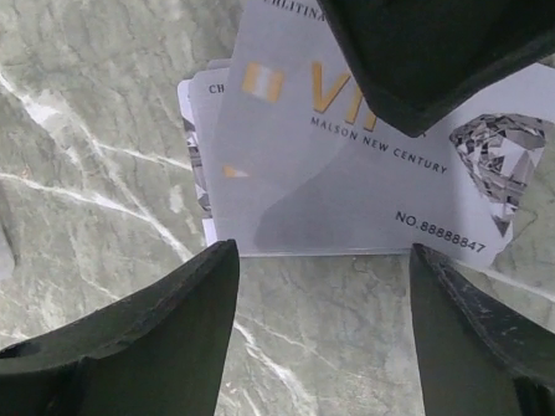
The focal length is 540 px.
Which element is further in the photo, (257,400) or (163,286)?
(257,400)

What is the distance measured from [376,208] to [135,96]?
0.273 ft

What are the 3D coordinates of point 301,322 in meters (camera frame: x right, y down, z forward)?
(0.008, 0.036, 0.171)

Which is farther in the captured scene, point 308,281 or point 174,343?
point 308,281

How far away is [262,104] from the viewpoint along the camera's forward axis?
15.6cm

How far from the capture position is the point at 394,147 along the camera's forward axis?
14.2 centimetres

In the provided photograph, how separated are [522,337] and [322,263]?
0.09 m

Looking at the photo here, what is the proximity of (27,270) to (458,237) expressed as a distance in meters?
0.16

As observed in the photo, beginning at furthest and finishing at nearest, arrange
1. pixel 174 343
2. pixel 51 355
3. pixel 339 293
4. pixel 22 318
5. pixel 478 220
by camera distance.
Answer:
1. pixel 22 318
2. pixel 339 293
3. pixel 478 220
4. pixel 174 343
5. pixel 51 355

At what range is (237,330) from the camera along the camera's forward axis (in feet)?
0.60

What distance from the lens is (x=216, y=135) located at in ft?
0.54

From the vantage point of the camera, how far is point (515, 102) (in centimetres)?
12.7

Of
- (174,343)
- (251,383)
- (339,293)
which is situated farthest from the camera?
(251,383)

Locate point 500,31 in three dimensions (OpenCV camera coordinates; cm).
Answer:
(3.4, -2.7, 7.7)

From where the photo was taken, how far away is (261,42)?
15.2 centimetres

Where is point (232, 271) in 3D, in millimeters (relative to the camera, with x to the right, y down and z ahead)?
(-11, 17, 145)

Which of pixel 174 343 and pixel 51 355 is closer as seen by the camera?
pixel 51 355

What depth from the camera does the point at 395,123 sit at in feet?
0.37

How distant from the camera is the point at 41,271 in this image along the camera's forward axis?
0.21m

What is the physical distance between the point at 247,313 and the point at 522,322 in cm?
10.4

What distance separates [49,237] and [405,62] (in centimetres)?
15.4

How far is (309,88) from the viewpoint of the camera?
148 millimetres

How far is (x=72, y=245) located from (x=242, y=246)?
6.7 centimetres
